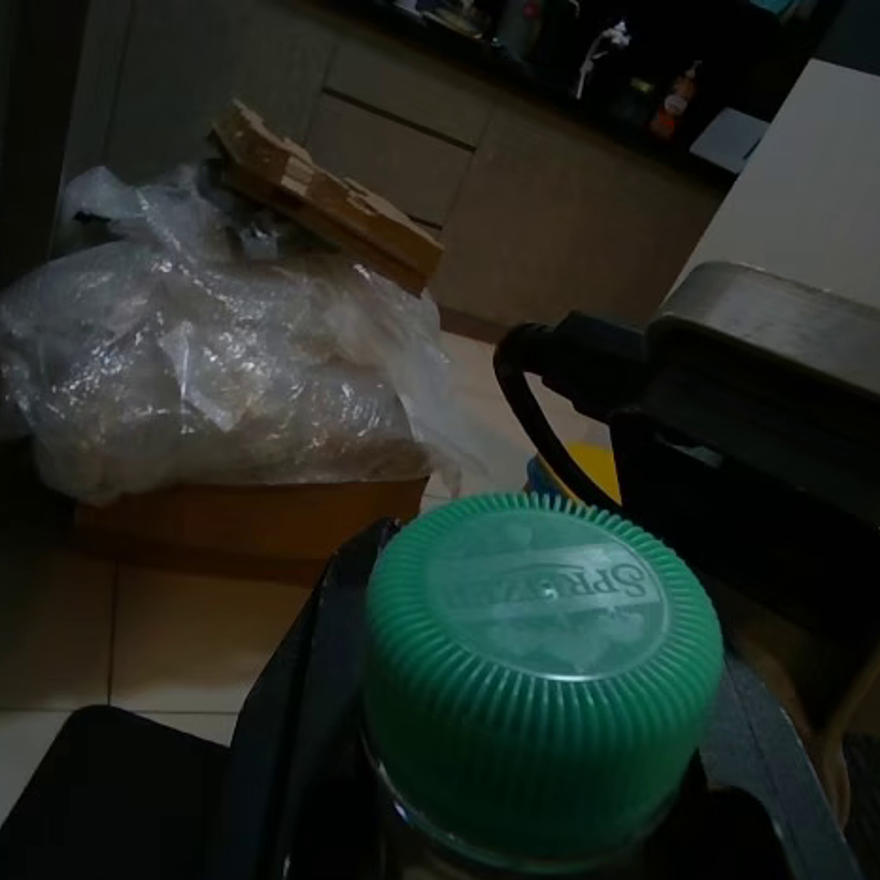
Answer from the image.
The depth at the green cap at (542, 665) is 61 millimetres.
The physical width of the green cap at (542, 665) comes out to 30 millimetres.
